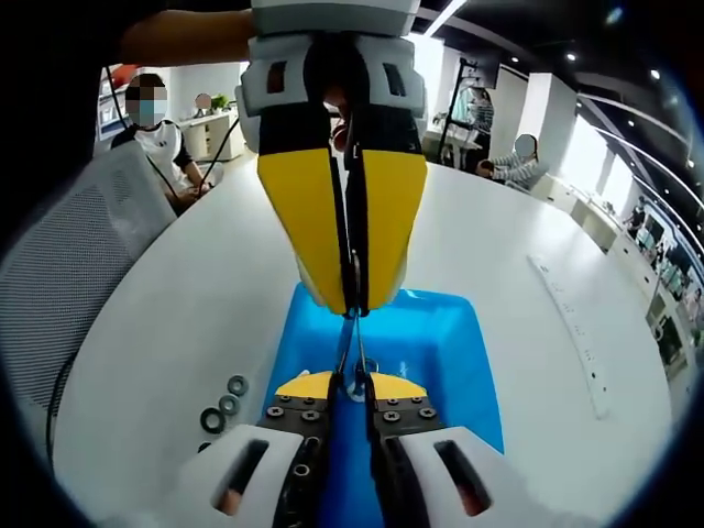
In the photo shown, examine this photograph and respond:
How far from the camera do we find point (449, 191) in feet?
1.536

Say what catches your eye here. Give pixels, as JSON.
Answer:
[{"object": "tweezers", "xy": [360, 340]}]

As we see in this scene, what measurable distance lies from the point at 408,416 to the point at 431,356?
0.108 meters

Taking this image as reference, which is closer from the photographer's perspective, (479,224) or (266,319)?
(266,319)

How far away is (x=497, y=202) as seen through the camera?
48.8 cm

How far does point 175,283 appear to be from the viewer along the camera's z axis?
0.625 ft

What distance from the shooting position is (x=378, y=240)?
6.2 cm

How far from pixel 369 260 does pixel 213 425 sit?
0.496 feet

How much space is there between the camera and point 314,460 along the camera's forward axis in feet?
0.150

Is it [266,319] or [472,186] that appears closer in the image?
[266,319]

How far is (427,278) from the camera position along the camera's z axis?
0.244 m

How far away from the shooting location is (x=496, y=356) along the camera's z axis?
0.573ft

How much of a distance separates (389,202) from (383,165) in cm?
1.2

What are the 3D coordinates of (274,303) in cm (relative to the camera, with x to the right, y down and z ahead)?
(-7.0, 3.0, 19.5)

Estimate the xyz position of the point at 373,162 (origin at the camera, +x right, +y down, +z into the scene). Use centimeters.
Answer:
(0.6, -3.1, 6.2)

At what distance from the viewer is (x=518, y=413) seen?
0.130 meters

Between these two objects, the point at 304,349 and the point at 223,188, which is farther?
the point at 223,188

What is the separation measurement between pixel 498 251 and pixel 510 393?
0.761ft
